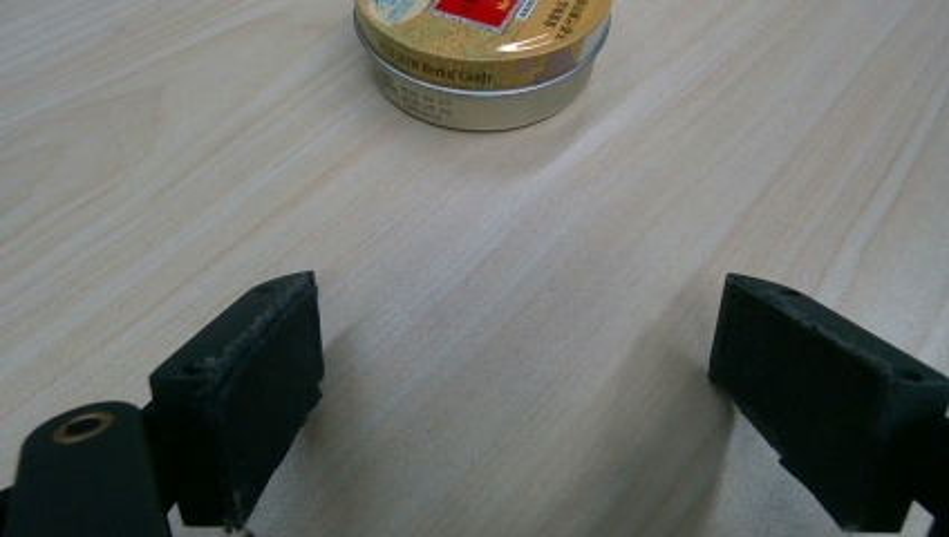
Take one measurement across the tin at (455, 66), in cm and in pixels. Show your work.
Physical size ≈ 5.8 cm
Endpoints: (372, 66), (592, 66)
Size in pixels = 592 - 372 = 220 px
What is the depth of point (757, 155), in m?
0.131
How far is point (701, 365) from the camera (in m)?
0.104
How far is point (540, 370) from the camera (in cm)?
10.4
